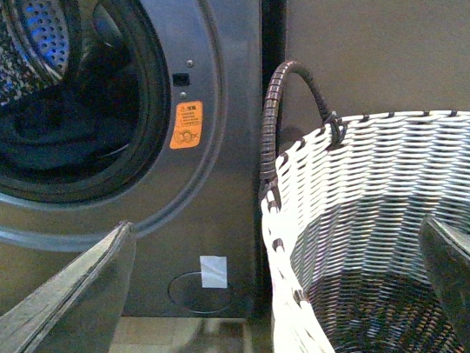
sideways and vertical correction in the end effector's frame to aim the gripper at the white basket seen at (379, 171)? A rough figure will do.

Right by 0.17 meters / down by 0.18 meters.

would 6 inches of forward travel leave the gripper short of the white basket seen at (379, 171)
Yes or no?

Yes.

